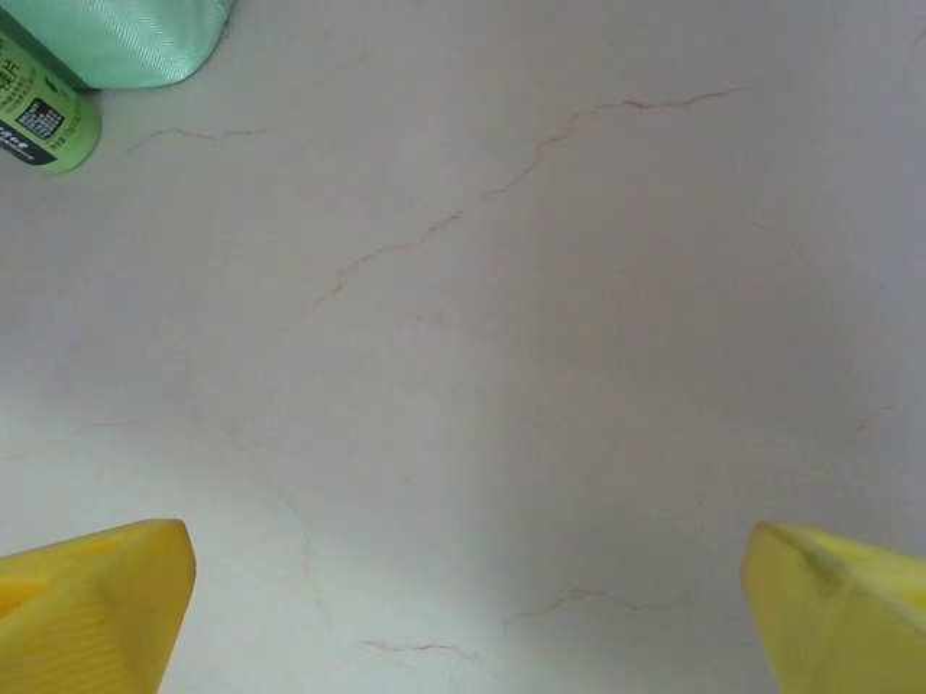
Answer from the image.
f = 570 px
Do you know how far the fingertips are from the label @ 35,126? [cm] about 33.6 centimeters
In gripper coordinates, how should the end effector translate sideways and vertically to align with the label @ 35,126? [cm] 22.7 centimeters left, 4.3 centimeters up
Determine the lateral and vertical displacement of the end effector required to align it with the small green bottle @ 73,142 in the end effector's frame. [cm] 21.9 centimeters left, 3.3 centimeters up
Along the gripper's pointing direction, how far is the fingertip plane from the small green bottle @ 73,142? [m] about 0.260 meters
